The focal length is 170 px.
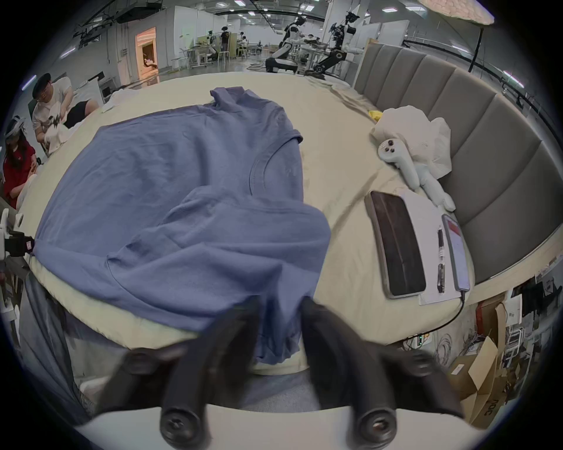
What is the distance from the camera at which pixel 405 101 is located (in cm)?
38.2

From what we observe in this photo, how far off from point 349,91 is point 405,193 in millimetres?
733

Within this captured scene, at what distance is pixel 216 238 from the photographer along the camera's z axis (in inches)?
6.05

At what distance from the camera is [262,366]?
11.3 cm

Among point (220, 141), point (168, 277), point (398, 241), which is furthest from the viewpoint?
point (220, 141)

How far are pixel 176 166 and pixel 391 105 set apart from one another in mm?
764

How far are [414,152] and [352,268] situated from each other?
326mm

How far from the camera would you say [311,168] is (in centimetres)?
24.8

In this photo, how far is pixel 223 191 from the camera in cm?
18.5

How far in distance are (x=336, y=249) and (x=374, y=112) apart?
55.7 cm

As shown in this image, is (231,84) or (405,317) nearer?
(405,317)

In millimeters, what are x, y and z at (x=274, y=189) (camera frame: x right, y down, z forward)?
(-10, -46, 210)

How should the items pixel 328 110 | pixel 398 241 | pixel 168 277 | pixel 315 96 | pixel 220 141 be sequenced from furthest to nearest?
pixel 315 96, pixel 328 110, pixel 220 141, pixel 398 241, pixel 168 277

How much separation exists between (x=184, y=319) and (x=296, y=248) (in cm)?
11.5

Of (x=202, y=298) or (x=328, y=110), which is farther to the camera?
(x=328, y=110)

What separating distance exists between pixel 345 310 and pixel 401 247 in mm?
126

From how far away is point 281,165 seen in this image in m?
0.232

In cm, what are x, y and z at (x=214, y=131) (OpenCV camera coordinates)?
(-12.9, -18.0, 27.3)

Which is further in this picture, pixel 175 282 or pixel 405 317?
pixel 405 317

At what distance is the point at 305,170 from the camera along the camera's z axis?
24.3cm

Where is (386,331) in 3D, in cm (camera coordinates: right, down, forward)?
(12.2, 12.4, 14.2)

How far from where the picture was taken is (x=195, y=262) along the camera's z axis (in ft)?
0.387

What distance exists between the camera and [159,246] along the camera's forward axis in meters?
0.145
